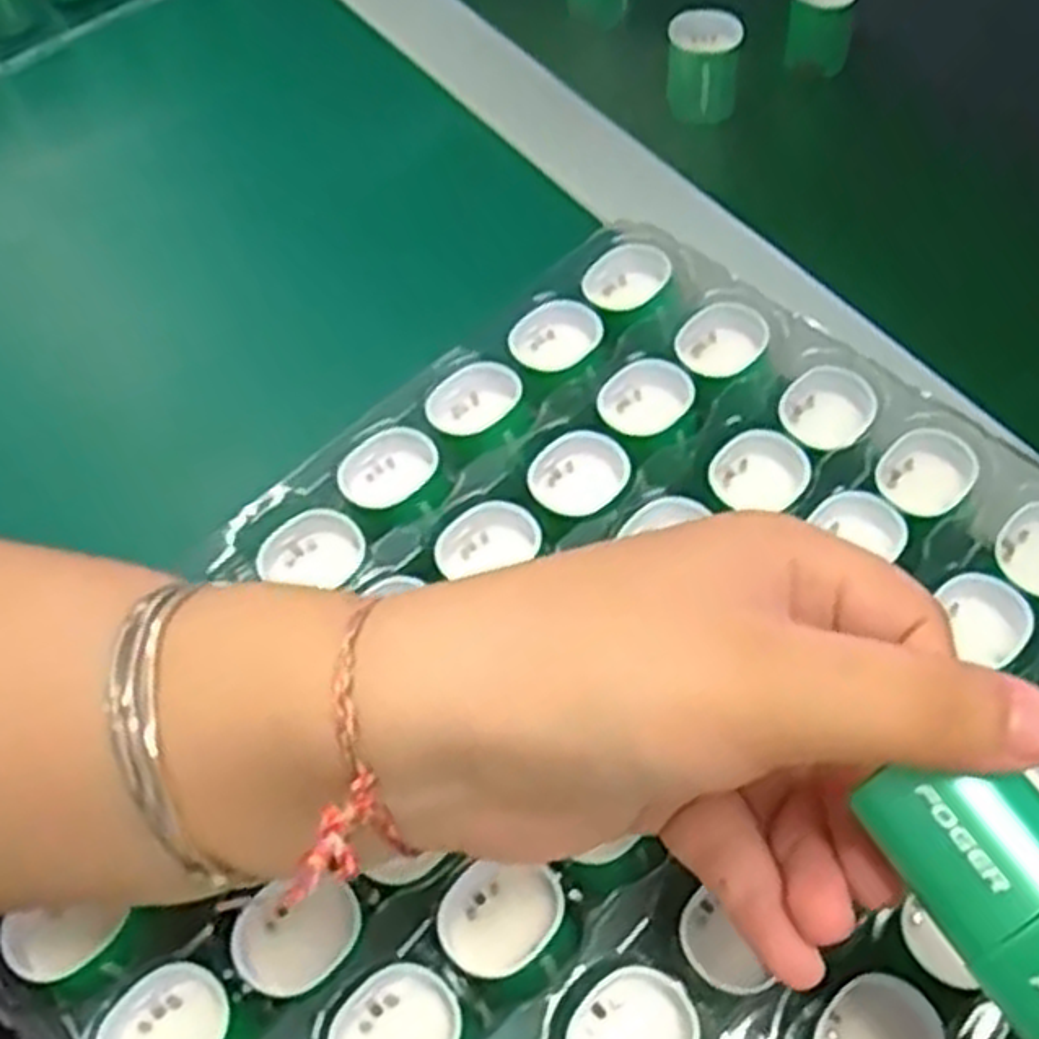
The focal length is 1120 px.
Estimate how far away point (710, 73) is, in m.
0.464
